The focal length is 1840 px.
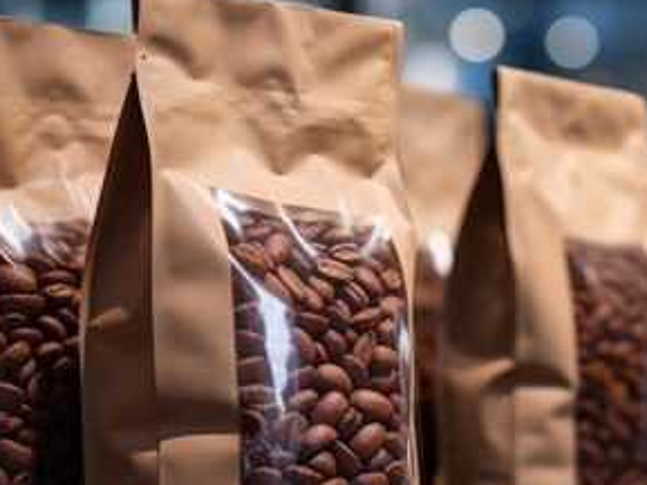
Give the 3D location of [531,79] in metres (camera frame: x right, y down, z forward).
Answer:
(0.13, -0.10, 1.12)

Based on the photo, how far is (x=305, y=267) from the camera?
0.85m

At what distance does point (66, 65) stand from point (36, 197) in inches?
2.7

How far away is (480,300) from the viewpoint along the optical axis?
42.2 inches

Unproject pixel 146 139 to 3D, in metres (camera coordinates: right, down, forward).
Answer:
(-0.08, -0.05, 0.82)

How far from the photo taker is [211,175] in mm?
830

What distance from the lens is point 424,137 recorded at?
1.24 metres

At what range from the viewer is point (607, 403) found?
1.12 m

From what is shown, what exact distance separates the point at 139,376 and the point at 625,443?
432mm

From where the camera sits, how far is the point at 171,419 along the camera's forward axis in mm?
795

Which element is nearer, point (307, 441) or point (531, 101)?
point (307, 441)

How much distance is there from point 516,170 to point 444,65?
22.8 ft

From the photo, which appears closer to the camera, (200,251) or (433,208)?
(200,251)

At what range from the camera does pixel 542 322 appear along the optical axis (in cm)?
106

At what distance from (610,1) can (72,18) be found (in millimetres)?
6818

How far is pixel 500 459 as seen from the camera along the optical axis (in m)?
1.06

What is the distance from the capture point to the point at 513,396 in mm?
1057

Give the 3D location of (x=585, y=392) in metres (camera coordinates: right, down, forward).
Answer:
(0.16, 0.09, 1.11)

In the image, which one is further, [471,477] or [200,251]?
[471,477]

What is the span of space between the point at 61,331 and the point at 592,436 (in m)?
0.39

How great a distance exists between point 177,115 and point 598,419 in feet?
1.34
